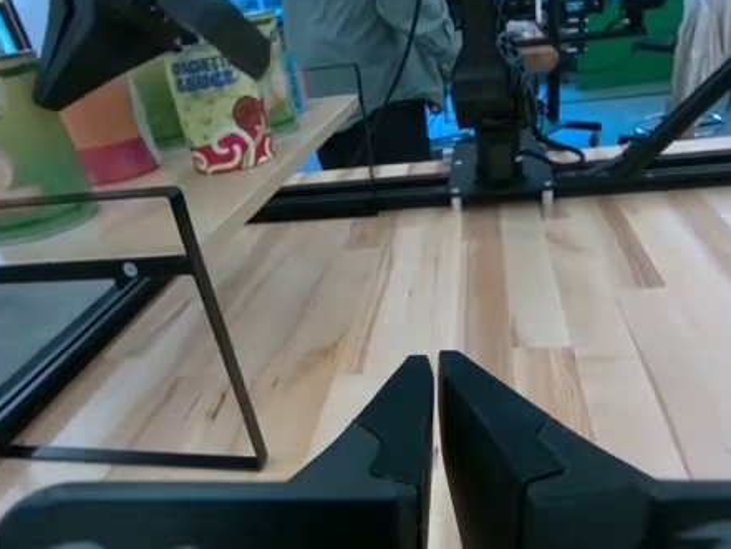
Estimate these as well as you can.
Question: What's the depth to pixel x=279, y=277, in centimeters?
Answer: Approximately 56.1cm

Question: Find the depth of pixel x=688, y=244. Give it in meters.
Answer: Approximately 0.494m

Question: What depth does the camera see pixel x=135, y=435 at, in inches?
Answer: Approximately 14.9in

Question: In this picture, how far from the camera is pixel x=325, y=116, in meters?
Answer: Approximately 0.509m

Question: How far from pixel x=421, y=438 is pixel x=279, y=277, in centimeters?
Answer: Approximately 50.3cm

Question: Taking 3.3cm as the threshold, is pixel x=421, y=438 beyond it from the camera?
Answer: Yes

